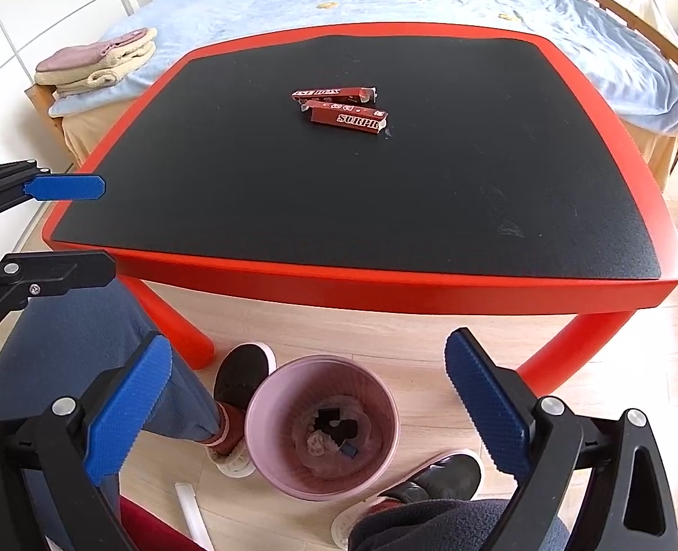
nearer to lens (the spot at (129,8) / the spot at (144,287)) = The spot at (144,287)
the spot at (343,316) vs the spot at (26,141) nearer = The spot at (343,316)
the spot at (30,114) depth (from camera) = 94.3 centimetres
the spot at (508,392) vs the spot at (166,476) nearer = The spot at (508,392)
